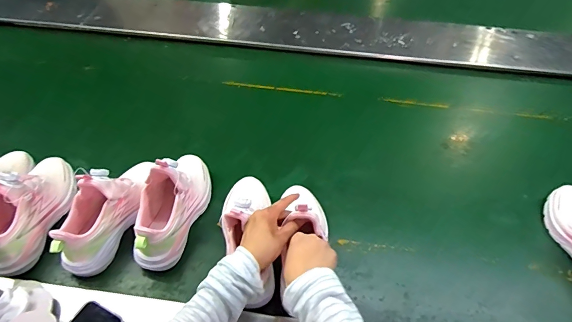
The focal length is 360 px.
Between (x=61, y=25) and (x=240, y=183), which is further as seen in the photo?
(x=61, y=25)

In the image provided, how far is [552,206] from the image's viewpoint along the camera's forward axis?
73.6 cm

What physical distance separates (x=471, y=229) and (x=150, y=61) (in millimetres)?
935

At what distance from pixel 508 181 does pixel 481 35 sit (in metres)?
0.594

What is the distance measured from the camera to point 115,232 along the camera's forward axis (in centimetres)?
62.6

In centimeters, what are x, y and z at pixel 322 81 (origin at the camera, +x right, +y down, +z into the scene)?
(10.3, -22.7, 104.0)

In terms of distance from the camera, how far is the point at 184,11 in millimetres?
1232

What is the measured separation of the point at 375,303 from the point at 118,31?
3.563 ft

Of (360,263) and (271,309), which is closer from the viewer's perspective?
(271,309)

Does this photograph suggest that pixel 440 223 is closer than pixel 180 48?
Yes

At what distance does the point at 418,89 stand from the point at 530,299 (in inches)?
22.54

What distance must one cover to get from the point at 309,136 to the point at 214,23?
601mm

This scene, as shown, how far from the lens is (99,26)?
1145 mm

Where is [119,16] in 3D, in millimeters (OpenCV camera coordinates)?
(-542, -470, 1170)

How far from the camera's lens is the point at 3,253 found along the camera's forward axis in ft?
1.862

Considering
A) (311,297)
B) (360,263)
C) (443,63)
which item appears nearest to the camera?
(311,297)

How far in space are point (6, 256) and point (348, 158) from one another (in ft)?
2.207

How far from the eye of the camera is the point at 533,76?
108.1 cm

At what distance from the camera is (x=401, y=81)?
1.024 metres

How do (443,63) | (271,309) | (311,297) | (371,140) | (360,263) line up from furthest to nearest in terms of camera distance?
(443,63) > (371,140) > (360,263) > (271,309) > (311,297)

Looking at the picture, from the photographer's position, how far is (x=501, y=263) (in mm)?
675

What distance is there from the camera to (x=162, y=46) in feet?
3.712

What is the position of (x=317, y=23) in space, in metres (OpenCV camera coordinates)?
(0.102, -0.442, 1.183)
